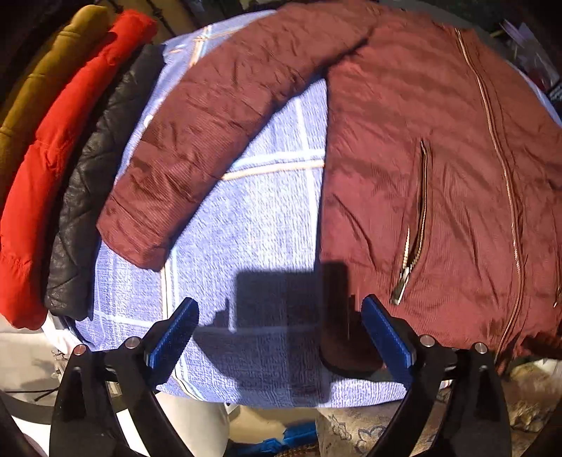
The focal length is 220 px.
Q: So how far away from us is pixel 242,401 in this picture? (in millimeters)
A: 175 millimeters.
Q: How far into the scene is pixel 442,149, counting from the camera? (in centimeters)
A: 16.7 centimeters.
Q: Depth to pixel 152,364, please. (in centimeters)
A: 6.0 centimeters.
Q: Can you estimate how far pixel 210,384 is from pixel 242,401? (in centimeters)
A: 3.9 centimeters.
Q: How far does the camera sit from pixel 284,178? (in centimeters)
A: 20.5 centimeters.
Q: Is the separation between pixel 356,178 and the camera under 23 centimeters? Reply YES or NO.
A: YES.
